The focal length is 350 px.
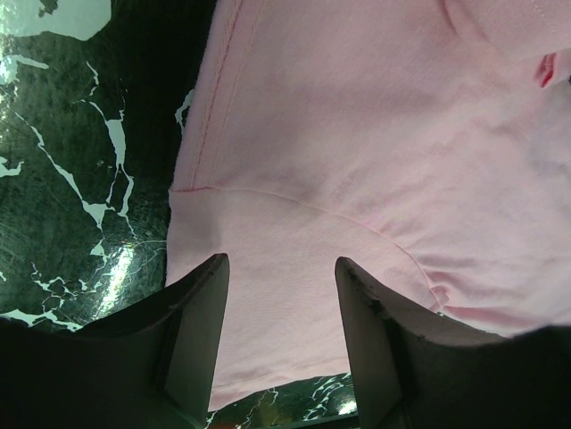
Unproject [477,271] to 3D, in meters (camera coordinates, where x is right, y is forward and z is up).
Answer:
(0.149, 0.269, -0.042)

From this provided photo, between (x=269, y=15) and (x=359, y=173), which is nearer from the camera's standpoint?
(x=269, y=15)

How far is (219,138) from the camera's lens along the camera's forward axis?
0.129 m

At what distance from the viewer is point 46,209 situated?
12.4cm

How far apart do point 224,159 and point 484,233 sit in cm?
19.5

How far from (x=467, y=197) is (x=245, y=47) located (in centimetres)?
15.8

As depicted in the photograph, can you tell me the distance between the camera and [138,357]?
61mm

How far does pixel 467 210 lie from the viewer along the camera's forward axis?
21.4 centimetres

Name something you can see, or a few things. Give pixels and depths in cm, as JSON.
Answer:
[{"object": "pink t-shirt", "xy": [357, 161], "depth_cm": 15.8}]

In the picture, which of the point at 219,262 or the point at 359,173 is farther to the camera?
the point at 359,173

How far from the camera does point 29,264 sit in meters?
0.135

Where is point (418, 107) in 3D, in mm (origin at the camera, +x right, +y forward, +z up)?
(58, 151, 48)

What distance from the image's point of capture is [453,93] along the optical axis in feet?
0.501

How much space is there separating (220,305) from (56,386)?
89 mm

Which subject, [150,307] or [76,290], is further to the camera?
[76,290]

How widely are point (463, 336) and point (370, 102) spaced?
10.3 cm

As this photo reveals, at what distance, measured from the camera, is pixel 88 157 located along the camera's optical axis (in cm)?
11.7

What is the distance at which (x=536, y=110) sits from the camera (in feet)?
0.587
